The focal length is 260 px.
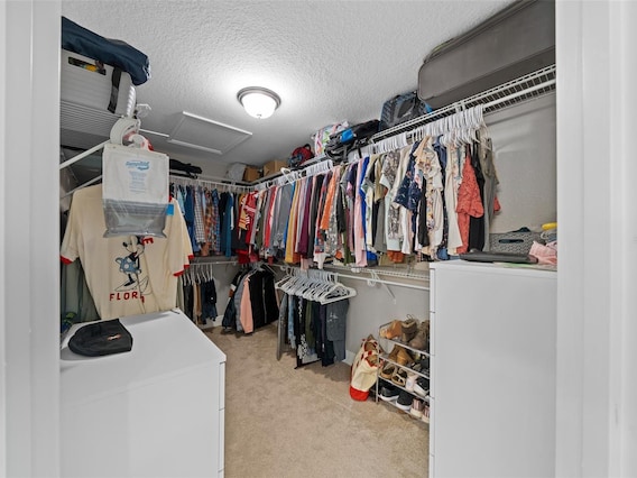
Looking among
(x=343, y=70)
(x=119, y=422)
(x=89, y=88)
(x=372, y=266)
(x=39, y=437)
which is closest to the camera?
(x=39, y=437)

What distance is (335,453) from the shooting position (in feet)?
4.74

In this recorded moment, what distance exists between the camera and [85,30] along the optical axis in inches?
35.2

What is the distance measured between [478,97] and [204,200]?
2.65 metres

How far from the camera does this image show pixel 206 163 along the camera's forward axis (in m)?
3.48

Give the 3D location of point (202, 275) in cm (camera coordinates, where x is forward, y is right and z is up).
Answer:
(327, -146, -46)

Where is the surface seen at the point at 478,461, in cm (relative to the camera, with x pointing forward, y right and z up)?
(98, 59, -83)

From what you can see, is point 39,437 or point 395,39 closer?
point 39,437

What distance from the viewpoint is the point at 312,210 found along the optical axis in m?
2.22

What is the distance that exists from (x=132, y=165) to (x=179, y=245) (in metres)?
0.43

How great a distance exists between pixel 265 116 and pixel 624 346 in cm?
210

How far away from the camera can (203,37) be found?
1409 millimetres

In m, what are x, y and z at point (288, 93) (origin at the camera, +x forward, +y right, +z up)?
(1.93, -0.22, 1.07)

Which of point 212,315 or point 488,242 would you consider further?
point 212,315

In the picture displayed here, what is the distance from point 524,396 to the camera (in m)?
0.86

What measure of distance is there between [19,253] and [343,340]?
2.37 metres

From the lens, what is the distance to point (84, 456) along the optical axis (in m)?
0.63

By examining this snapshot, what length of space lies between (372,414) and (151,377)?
1.55 metres

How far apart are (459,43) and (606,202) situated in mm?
1388

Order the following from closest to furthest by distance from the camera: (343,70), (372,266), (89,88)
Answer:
(89,88) → (343,70) → (372,266)

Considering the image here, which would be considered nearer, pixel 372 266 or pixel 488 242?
pixel 488 242

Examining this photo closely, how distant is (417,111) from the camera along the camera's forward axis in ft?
6.00

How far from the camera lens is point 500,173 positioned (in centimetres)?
163
